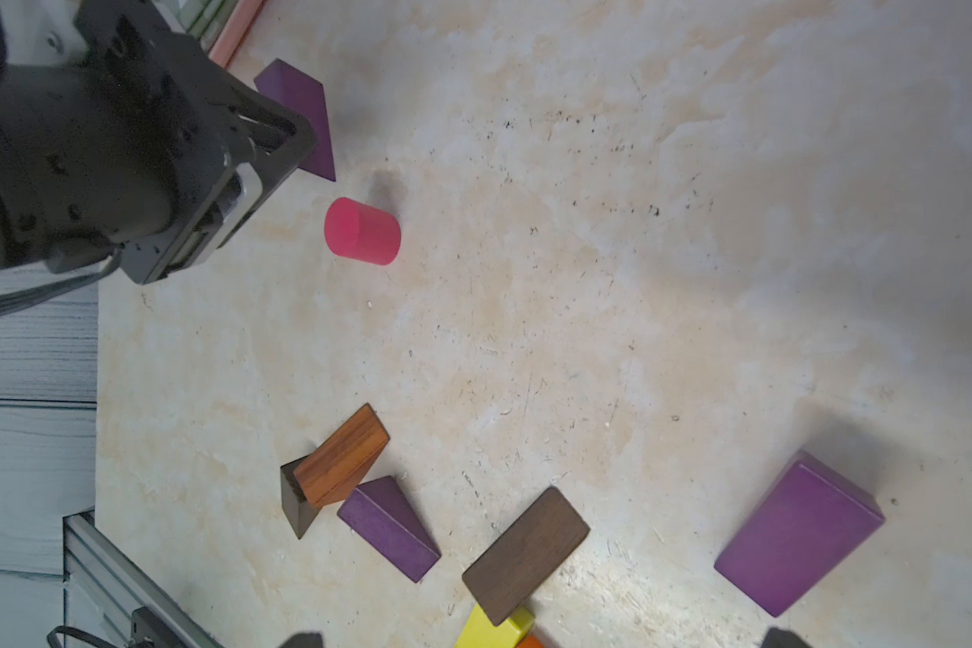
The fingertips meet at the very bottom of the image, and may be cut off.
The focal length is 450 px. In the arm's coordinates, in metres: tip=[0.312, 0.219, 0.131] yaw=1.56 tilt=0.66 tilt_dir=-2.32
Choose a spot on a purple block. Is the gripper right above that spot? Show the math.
Purple block: at (813, 520)
Where the gripper would land: (683, 499)
Gap right in the image ≈ 0.049 m
Gap up in the image ≈ 0.006 m, ignoring height (the point only appears below the landing spot because of the viewpoint)
Image right, in the arm's axes = (cos(yaw), sin(yaw)) = (cos(1.56), sin(1.56)) = (0.011, 1.000)
Image up, in the arm's axes = (-sin(yaw), cos(yaw)) = (-1.000, 0.011)
Move = gap right * image right + gap up * image up = 0.049 * (0.011, 1.000) + 0.006 * (-1.000, 0.011) = (-0.005, 0.049) m
Target = tip + move = (0.312, 0.219) + (-0.005, 0.049) = (0.307, 0.268) m
Distance to move = sqrt((-0.005)^2 + 0.049^2) = 0.049 m
Lined up (within 0.02 m)? 0.049 >= 0.02, so no
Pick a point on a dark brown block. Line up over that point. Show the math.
Dark brown block: at (529, 551)
Where the gripper would land: (683, 499)
Gap right in the image ≈ -0.072 m
Gap up in the image ≈ -0.031 m
Image right, in the arm's axes = (cos(yaw), sin(yaw)) = (cos(1.56), sin(1.56)) = (0.011, 1.000)
Image up, in the arm's axes = (-sin(yaw), cos(yaw)) = (-1.000, 0.011)
Move = gap right * image right + gap up * image up = -0.072 * (0.011, 1.000) + (-0.031) * (-1.000, 0.011) = (0.030, -0.072) m
Target = tip + move = (0.312, 0.219) + (0.030, -0.072) = (0.342, 0.147) m
Distance to move = sqrt(0.030^2 + (-0.072)^2) = 0.078 m
Lined up before the move (within 0.02 m)? 0.078 >= 0.02, so no
